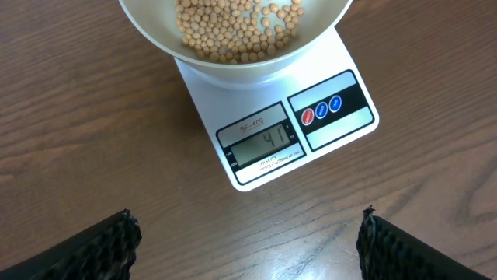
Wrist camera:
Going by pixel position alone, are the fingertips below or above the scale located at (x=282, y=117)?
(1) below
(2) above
1
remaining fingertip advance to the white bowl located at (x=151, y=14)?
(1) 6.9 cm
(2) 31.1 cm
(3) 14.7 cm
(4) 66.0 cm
3
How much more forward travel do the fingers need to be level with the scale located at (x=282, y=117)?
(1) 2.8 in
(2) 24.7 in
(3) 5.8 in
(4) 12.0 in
3
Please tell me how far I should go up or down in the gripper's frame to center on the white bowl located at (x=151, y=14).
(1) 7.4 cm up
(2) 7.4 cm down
1
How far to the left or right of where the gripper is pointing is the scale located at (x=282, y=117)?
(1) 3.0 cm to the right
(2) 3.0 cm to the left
1
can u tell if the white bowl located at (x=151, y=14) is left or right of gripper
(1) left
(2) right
1
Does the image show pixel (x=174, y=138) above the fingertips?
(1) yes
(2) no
1
